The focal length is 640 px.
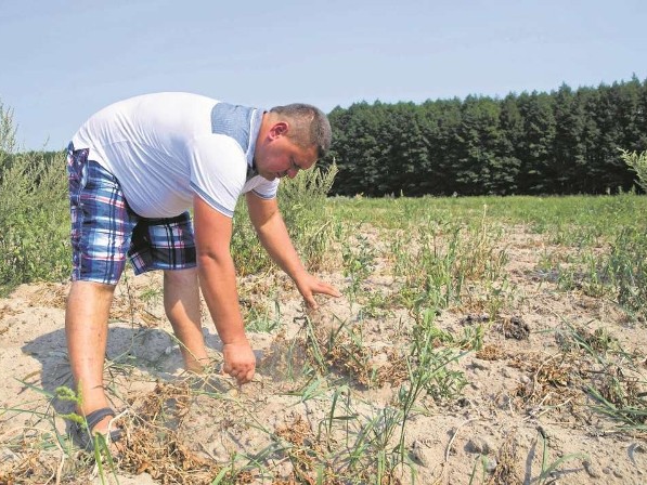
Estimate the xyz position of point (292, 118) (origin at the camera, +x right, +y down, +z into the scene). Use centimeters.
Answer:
(-12, -46, 237)

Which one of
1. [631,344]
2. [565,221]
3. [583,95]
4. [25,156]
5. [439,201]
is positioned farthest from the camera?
[583,95]

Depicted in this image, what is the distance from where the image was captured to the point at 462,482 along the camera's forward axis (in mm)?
2127

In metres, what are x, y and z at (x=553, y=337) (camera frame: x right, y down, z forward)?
(1.15, 0.48, 3.20)

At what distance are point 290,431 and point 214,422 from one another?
0.28m

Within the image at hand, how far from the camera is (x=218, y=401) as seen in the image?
2358mm

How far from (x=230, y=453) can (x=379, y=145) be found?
45.3 meters

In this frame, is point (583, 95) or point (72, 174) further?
point (583, 95)

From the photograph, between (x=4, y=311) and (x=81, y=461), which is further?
(x=4, y=311)

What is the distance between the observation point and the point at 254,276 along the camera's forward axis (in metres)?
4.91

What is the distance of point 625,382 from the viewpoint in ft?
8.67

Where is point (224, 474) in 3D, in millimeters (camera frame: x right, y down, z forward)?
(-315, 743, 2034)

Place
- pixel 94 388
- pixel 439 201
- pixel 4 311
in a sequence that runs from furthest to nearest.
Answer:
pixel 439 201 > pixel 4 311 > pixel 94 388

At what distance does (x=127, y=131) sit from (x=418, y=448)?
165 centimetres

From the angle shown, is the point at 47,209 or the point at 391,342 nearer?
the point at 391,342

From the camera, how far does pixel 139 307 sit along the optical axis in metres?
4.03

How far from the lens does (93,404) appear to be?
7.74ft

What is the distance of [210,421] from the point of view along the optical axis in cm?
230

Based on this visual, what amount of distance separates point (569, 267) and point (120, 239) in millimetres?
3375

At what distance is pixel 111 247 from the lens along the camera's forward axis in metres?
2.59

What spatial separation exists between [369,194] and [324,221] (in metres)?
38.7

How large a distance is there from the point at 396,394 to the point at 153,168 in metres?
1.36

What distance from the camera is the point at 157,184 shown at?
2581 millimetres
